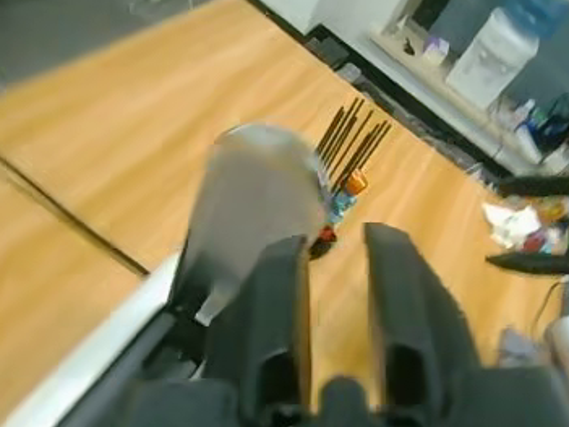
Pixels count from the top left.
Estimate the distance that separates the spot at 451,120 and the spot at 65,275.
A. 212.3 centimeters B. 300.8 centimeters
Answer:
A. 212.3 centimeters
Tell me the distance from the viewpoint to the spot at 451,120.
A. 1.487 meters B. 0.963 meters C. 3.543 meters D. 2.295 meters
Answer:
D. 2.295 meters
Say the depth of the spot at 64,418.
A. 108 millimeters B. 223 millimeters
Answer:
B. 223 millimeters
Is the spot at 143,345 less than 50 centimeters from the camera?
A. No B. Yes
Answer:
B. Yes
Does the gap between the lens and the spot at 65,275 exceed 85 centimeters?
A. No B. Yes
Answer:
A. No
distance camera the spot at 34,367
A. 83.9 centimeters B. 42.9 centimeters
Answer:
B. 42.9 centimeters
